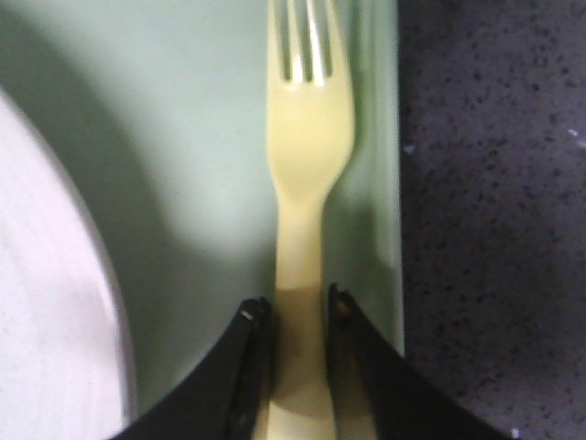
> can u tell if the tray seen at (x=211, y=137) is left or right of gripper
left
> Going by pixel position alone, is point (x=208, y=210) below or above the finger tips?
above
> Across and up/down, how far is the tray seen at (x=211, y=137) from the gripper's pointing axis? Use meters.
left: 0.026 m, then up: 0.044 m
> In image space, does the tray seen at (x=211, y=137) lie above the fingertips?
yes
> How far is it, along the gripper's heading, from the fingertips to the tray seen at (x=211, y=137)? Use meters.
0.032 m
